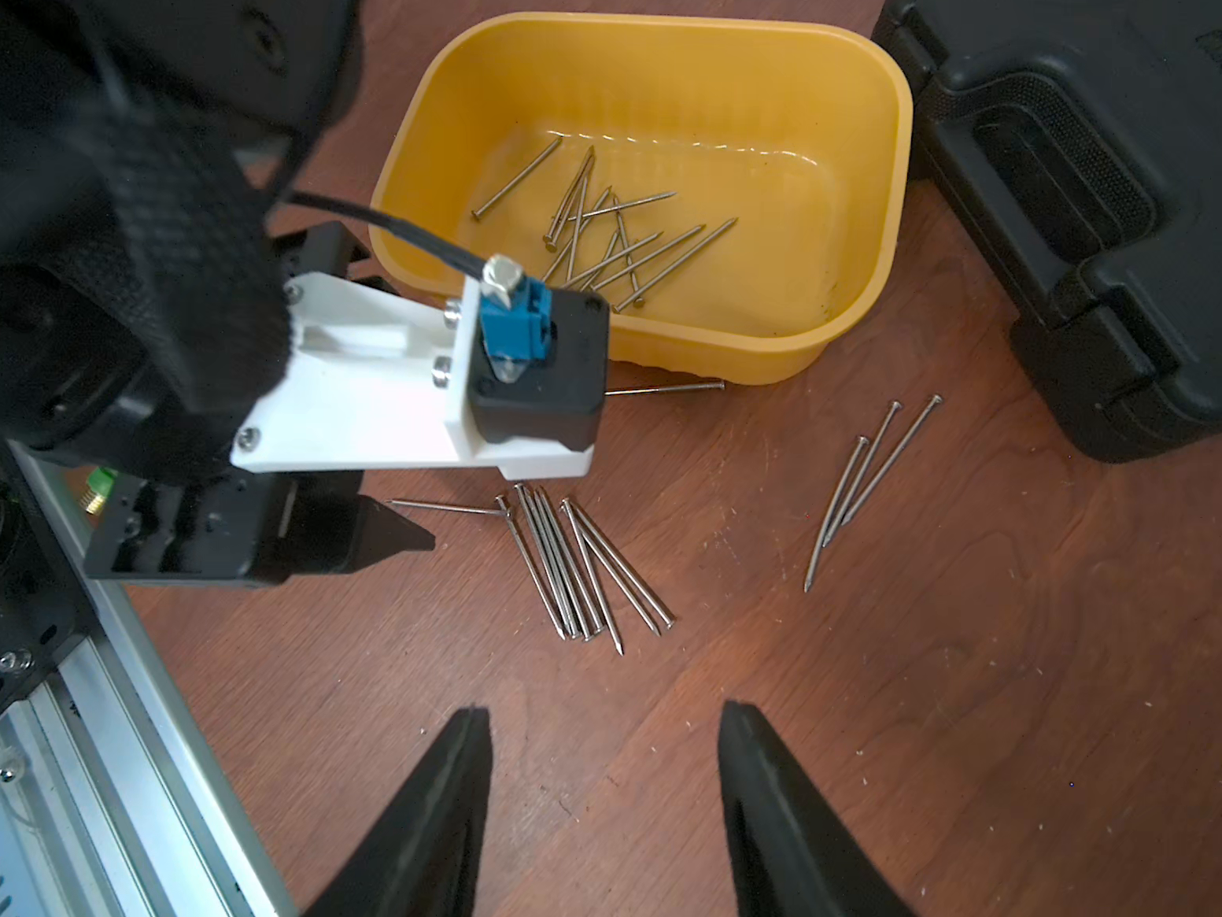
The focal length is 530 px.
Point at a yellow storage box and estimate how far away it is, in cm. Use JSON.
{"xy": [891, 220], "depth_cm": 21.6}
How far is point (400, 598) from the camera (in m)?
0.268
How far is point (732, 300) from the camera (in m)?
0.284
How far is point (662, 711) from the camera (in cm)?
23.7
